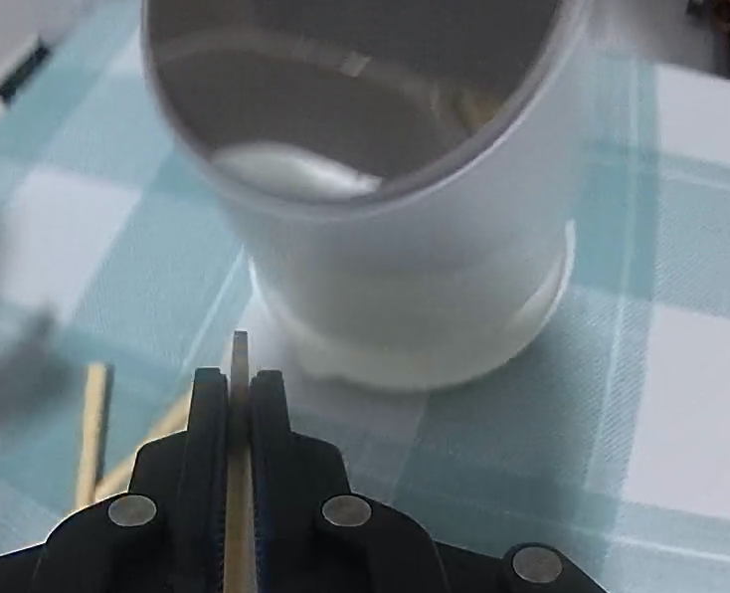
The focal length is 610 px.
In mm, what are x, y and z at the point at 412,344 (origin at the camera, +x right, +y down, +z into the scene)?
(14, 14, 182)

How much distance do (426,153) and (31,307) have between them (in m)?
0.199

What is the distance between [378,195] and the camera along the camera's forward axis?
115 millimetres

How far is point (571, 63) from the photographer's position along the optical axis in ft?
0.350

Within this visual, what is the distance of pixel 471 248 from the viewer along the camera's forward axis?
137 millimetres

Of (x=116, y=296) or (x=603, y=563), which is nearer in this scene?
(x=603, y=563)

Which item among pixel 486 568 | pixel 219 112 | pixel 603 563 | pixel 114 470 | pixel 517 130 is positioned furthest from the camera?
pixel 114 470

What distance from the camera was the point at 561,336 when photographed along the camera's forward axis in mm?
208

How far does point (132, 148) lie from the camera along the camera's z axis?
275 millimetres

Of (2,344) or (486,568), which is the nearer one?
(486,568)

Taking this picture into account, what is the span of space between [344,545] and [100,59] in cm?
33.1

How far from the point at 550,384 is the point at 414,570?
0.141 metres

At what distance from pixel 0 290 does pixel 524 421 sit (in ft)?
0.737

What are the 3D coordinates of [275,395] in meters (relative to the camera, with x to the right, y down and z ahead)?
(-0.016, 0.018, 0.112)

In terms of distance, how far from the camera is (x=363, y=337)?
18.1 cm

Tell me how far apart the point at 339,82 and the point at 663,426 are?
5.97 inches

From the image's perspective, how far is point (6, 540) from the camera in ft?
0.611

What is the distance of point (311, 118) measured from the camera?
132mm

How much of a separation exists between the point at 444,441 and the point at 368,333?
0.048 m

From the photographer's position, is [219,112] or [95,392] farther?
[95,392]

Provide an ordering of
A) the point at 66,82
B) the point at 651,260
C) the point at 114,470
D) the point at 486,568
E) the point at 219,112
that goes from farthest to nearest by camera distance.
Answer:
the point at 66,82, the point at 651,260, the point at 114,470, the point at 219,112, the point at 486,568

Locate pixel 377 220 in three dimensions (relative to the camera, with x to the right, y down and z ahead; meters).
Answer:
(0.002, -0.015, 0.118)

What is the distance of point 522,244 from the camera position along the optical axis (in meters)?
0.150
